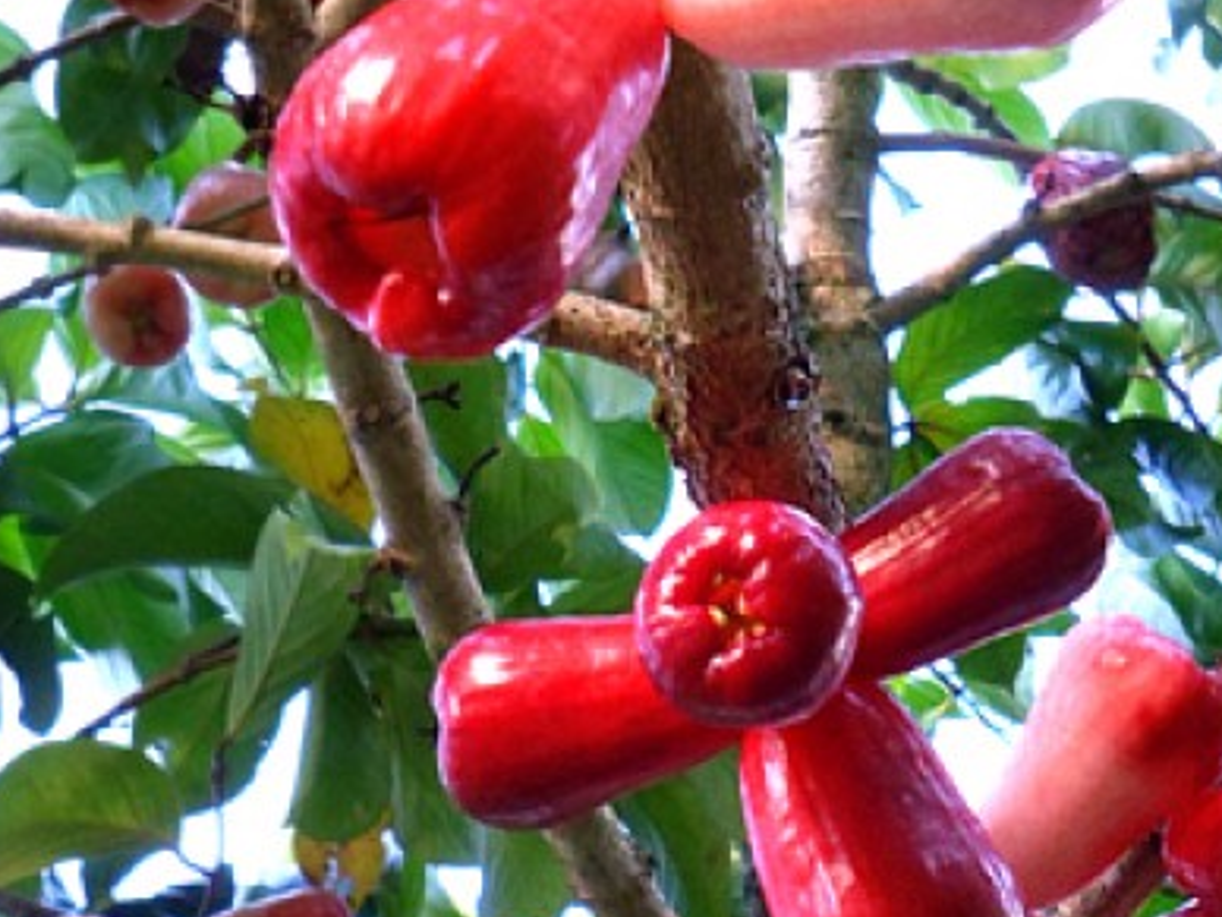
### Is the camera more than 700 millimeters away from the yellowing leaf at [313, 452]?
yes

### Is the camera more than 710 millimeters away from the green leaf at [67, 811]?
yes

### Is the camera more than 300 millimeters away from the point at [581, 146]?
yes

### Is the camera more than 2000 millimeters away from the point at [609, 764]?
no

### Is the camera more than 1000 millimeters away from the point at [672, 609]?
no

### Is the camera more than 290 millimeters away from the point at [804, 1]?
yes

